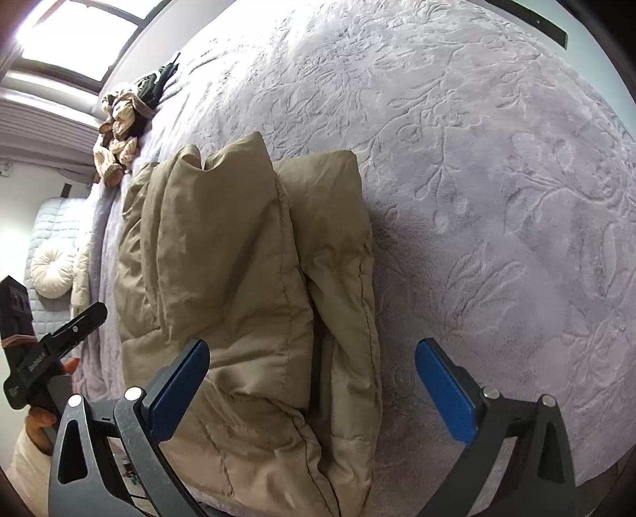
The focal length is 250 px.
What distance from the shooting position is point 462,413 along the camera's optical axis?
6.2cm

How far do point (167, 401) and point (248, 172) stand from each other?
0.413 ft

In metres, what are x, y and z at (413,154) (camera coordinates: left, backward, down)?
(-0.081, -0.169, -0.094)

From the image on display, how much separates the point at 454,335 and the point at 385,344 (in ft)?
0.165

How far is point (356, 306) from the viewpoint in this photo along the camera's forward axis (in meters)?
0.133

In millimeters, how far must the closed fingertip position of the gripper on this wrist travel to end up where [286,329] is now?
19

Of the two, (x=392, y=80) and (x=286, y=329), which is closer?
(x=286, y=329)

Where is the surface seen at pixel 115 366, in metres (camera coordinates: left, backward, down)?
(0.629, -0.557, 0.303)

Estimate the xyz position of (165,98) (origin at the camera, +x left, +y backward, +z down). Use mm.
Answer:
(528, -597, -626)

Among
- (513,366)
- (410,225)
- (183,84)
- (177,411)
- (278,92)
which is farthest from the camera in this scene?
(183,84)

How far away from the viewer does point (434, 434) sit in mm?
133

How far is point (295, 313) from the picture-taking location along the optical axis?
0.462 feet

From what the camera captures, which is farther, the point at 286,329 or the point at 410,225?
the point at 410,225

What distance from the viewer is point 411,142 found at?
0.558ft

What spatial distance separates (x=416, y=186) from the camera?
0.166 meters

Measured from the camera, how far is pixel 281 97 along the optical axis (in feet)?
0.873

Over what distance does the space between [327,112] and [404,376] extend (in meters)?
0.259

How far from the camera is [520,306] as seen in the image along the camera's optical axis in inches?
4.37

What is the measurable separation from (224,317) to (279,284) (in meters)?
0.046

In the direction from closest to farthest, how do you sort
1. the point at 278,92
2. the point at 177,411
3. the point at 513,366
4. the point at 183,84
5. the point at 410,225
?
the point at 177,411 → the point at 513,366 → the point at 410,225 → the point at 278,92 → the point at 183,84

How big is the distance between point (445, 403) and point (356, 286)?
8.0 centimetres

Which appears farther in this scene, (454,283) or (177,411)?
(454,283)

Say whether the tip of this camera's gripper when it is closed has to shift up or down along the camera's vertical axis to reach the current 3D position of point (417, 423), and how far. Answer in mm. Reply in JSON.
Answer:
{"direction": "down", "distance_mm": 74}

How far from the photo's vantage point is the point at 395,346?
160 millimetres

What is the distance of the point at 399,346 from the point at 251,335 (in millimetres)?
100

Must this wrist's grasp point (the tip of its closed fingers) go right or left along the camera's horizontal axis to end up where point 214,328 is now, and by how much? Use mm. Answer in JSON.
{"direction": "left", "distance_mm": 65}

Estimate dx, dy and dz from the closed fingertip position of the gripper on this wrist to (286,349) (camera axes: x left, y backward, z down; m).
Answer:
(0.016, -0.006, 0.008)
